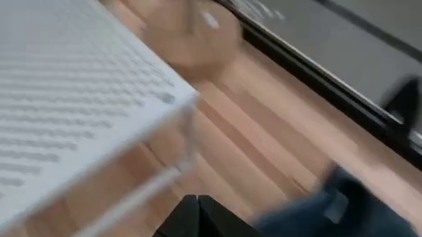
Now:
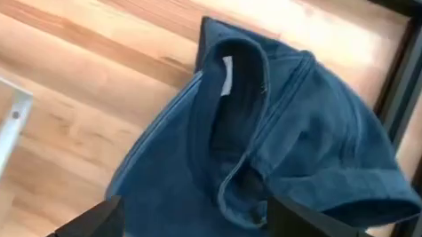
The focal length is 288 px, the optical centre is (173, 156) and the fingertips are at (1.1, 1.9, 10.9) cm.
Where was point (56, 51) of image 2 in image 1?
[222, 145]
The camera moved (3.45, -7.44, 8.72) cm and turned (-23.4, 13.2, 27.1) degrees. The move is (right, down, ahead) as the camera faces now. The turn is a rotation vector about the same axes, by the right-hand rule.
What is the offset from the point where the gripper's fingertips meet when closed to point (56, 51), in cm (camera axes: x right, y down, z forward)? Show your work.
In image 1: (222, 145)
Lens distortion: small
With the camera's turn undone = (222, 145) rotated by (23.4, -13.2, -27.1) degrees = (117, 15)
Disparity in x = 117 - 56 = 61 px
Pixels from centre = 117 - 173 = -56 px
Depth = (focal length * move right - pixels from centre * move ahead) / disparity = (288 * 3.45 - (-56) * 8.72) / 61 = (993.6 - (-488.32)) / 61 = 1481.92 / 61 = 24.3 cm
Right of the camera = (x - centre x) * depth / focal length = (56 - 173) * 24.3 / 288 = -9.9 cm
Down from the camera = (y - centre y) * depth / focal length = (51 - 156) * 24.3 / 288 = -8.9 cm
From the fingertips = (right, down, depth) - fingertips = (-9.9, -8.9, 24.3) - (1.1, 1.9, 10.9) = (-11.0, -10.8, 13.4) cm
If I closed now, would that point be between the fingertips? no
